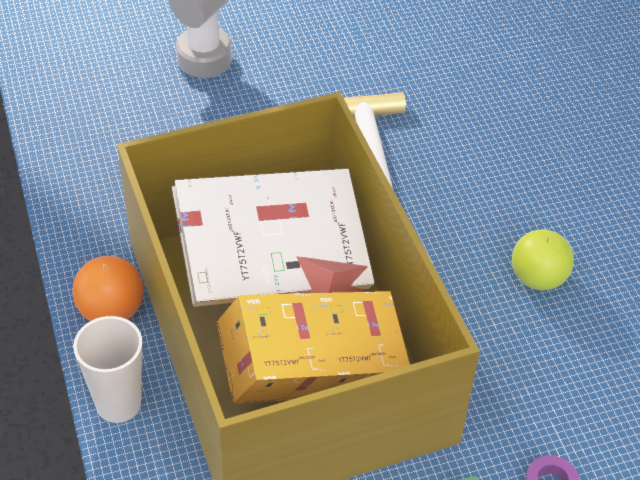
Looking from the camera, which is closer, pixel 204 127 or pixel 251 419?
pixel 251 419

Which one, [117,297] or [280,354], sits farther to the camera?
[117,297]

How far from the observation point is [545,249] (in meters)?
1.430

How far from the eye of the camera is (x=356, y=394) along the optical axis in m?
1.187

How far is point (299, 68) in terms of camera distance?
1709 mm

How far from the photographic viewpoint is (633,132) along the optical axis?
1.645 metres

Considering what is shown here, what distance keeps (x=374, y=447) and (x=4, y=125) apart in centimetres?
178.1

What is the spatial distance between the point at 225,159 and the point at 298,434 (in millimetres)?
375

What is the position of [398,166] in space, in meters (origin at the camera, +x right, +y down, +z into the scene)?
(0.099, -0.093, 1.596)

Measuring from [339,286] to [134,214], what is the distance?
0.793 ft

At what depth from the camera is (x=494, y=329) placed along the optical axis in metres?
1.435

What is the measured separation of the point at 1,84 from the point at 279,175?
503 millimetres

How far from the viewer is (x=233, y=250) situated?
1324 mm

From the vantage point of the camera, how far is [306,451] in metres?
1.235

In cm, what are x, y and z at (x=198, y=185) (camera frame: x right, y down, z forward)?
(-12.9, -5.8, 133.9)

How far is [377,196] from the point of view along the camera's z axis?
1375 millimetres

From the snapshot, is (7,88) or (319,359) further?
(7,88)
